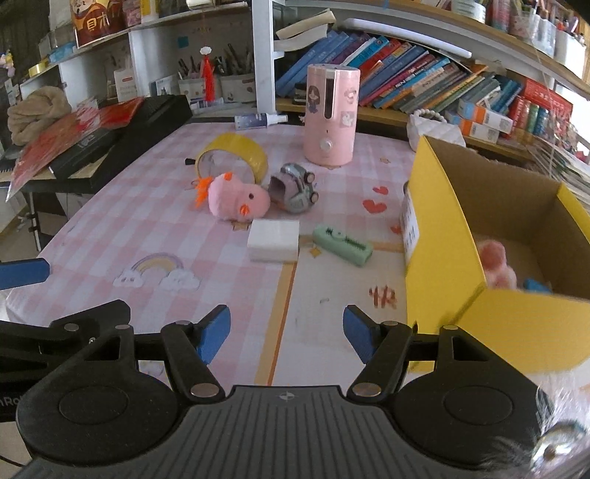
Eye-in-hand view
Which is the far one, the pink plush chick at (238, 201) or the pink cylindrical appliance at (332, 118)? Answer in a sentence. Of the pink plush chick at (238, 201) and the pink cylindrical appliance at (332, 118), the one with the larger depth is the pink cylindrical appliance.
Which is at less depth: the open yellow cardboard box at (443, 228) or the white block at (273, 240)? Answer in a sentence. Of the white block at (273, 240) and the open yellow cardboard box at (443, 228), the one nearer the lens is the open yellow cardboard box.
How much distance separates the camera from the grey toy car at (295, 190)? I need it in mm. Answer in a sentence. The distance from the camera to the grey toy car at (295, 190) is 311 mm.
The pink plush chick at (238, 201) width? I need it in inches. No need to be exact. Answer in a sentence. Edge to edge, the pink plush chick at (238, 201) spans 2 in.
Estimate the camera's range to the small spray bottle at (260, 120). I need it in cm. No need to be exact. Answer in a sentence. From where the picture was taken, the small spray bottle at (260, 120) is about 55 cm away.
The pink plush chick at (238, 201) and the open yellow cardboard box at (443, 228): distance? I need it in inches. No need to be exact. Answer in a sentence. The actual distance between the pink plush chick at (238, 201) and the open yellow cardboard box at (443, 228) is close to 8 in.
